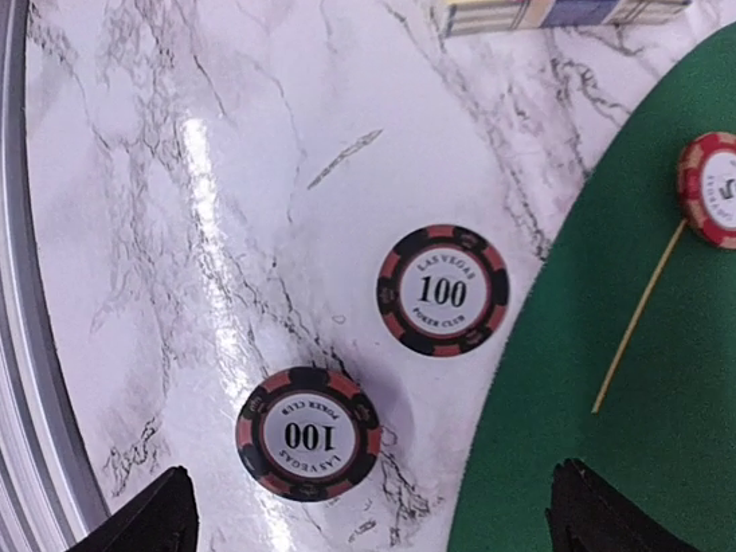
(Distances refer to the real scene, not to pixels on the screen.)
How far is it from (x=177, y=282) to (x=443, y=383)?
0.091 m

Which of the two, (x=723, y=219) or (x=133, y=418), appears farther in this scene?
(x=133, y=418)

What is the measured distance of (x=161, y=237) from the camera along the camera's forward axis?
142mm

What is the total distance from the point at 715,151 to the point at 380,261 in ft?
0.392

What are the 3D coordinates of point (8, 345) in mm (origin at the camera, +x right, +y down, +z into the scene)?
(-146, 29, 148)

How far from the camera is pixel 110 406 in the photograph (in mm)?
145

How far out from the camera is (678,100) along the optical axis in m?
0.130

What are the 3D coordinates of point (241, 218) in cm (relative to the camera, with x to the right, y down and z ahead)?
(-4.0, -1.8, 14.0)

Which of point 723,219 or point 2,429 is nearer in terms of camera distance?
point 723,219

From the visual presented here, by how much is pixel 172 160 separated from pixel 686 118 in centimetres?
17.9

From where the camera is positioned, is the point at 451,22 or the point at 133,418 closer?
the point at 451,22

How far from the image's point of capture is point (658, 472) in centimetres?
13.6

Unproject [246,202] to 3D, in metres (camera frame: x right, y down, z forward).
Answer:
(-0.038, -0.023, 0.140)

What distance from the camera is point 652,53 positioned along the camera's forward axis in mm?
132

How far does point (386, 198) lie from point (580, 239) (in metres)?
0.062

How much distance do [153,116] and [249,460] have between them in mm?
116

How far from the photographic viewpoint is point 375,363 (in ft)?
0.461

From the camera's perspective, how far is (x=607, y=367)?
0.444 ft

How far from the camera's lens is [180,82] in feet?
0.458

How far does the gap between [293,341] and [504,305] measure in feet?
0.214

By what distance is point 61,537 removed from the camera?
0.495 feet
